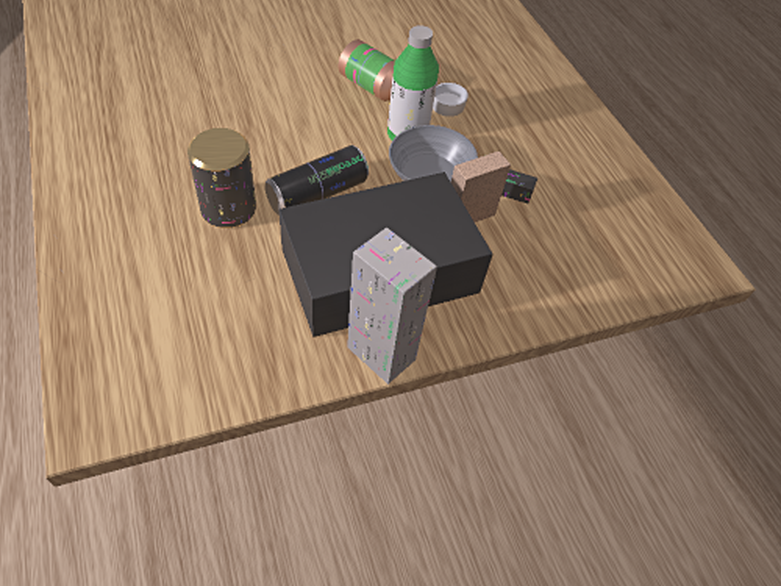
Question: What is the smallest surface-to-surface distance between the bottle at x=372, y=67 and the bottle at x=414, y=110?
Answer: About 0.9 cm

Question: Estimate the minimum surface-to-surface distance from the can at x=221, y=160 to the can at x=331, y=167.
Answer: About 1.4 cm

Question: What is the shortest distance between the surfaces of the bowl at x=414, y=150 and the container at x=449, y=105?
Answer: About 7.4 cm

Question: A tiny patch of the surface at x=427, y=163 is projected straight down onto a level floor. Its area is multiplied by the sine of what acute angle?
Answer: About 89°

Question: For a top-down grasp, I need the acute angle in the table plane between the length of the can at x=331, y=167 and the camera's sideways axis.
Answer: About 34°

